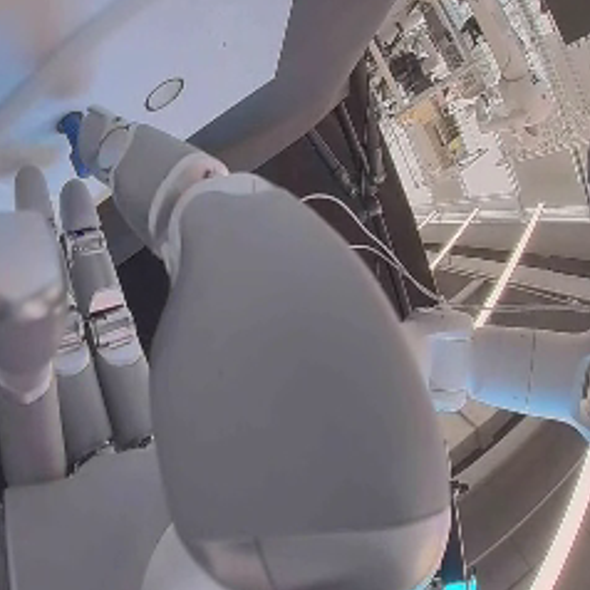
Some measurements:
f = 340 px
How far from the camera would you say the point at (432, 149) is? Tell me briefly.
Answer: The point at (432, 149) lies at roughly 131.6 in from the camera.
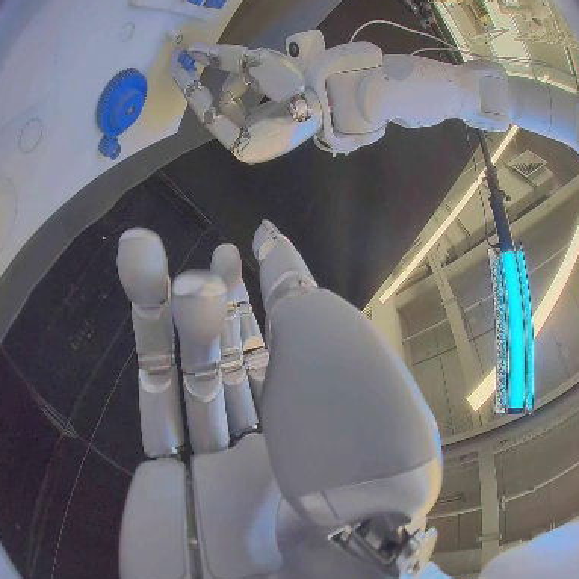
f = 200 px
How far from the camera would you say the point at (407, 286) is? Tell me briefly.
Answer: The point at (407, 286) lies at roughly 114.4 in from the camera.
